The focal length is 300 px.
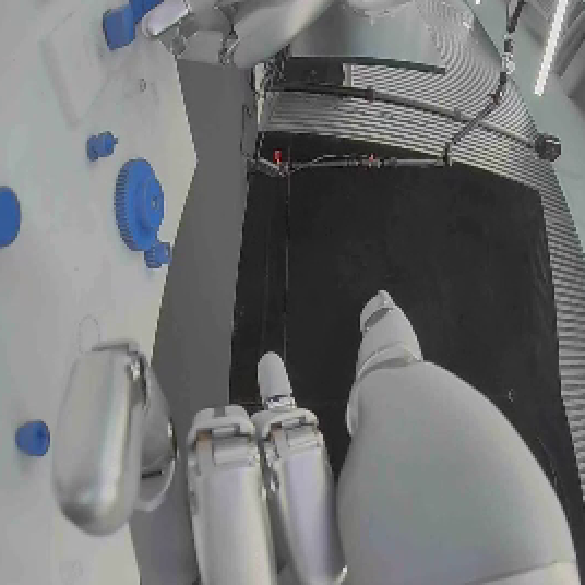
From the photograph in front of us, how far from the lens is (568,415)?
2.758 feet

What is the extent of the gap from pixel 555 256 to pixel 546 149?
0.580 m

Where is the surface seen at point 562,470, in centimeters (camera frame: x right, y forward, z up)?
(108.3, 75.3, -54.2)

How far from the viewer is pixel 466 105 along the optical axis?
146.4 cm

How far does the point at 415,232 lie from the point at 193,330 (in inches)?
35.33

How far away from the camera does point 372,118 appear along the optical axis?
3.933ft

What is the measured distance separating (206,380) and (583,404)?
1531 millimetres

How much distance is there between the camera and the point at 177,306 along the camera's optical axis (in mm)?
371

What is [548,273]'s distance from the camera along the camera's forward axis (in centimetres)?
105.4

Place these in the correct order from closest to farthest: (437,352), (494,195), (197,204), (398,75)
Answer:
(197,204) → (437,352) → (494,195) → (398,75)

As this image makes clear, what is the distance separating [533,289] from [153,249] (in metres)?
1.396

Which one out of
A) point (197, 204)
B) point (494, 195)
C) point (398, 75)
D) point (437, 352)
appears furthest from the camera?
point (398, 75)

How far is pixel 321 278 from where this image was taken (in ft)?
3.275

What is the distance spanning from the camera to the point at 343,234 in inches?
41.09

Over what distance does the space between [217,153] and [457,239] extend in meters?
0.945

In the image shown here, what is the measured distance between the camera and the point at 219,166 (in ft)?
1.765

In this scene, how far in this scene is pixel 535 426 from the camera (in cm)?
83.5

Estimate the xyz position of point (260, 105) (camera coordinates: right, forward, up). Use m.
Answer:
(-0.115, 0.889, 0.465)

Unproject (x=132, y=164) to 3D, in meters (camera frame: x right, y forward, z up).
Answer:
(-0.133, 0.228, 0.087)

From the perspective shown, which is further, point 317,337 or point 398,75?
point 398,75

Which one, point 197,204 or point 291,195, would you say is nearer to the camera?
point 197,204

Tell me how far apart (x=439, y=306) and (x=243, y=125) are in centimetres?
78.7
